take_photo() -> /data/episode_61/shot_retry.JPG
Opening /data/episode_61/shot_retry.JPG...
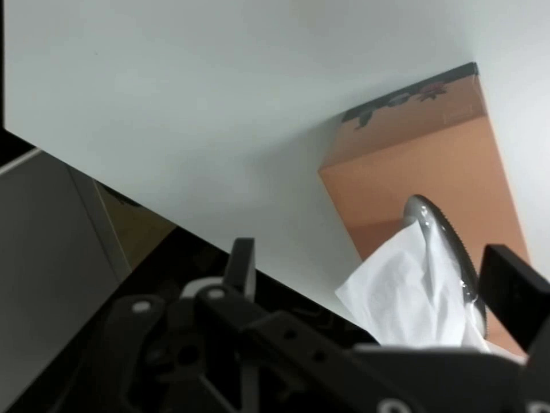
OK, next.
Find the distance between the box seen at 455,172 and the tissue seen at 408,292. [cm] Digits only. 8.2
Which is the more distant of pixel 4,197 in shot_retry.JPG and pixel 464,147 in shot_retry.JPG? pixel 4,197 in shot_retry.JPG
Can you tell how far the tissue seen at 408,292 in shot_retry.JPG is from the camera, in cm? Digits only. 26.8
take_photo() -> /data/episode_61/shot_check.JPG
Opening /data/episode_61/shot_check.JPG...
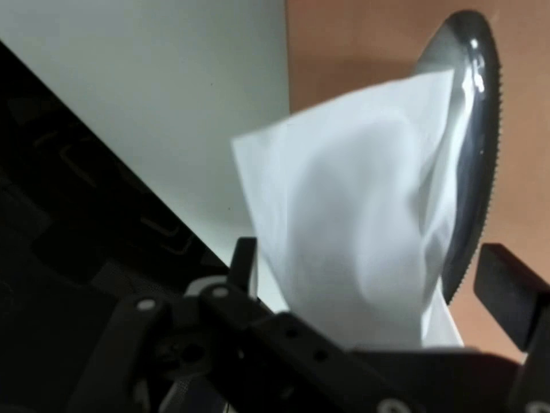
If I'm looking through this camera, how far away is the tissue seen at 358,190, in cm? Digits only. 12.3
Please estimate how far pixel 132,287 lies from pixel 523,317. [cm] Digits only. 46.7
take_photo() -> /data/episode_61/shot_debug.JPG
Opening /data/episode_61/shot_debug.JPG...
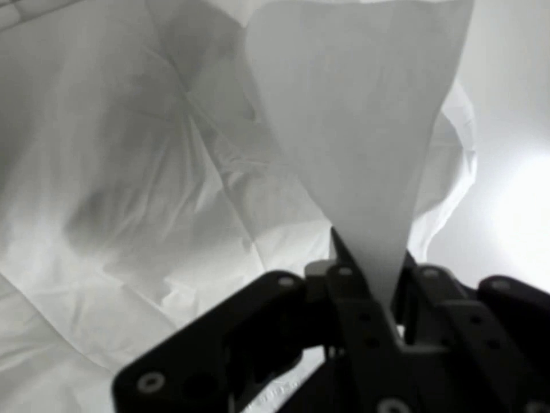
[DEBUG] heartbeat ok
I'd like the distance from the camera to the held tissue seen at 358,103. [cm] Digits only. 15.0
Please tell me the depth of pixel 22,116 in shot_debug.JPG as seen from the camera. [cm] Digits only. 17.3
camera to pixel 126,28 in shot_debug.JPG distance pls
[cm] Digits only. 17.2
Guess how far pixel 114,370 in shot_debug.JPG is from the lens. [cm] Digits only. 24.8
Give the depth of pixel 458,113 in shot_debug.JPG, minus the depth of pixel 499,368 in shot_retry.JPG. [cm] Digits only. 15.6
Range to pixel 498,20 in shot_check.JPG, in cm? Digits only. 12.1
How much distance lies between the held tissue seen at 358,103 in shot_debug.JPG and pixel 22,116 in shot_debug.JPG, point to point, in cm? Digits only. 13.3
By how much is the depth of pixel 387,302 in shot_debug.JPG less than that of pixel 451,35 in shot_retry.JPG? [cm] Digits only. 19.2
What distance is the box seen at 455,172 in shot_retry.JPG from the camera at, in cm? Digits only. 26.2
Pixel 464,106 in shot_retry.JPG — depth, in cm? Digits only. 26.6
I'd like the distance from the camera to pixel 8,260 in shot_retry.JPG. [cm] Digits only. 131.1
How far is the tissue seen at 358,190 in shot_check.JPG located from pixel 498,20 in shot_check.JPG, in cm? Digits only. 6.4
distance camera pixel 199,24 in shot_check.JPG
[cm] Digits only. 27.5
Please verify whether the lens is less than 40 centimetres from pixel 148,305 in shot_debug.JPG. yes
